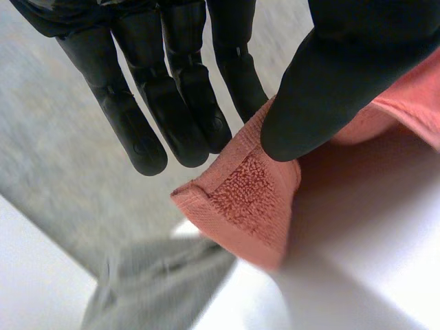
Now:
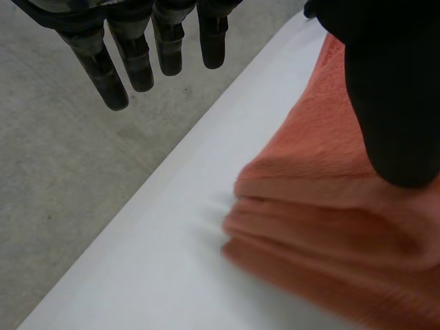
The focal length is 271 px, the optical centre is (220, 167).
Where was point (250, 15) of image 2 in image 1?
out of view
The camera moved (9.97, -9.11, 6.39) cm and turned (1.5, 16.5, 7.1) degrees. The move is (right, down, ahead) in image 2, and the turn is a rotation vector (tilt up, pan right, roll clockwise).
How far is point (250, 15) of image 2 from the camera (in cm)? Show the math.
Same point in image 1: out of view, so can't triangulate
Depth by eye ≈ 78.1 cm
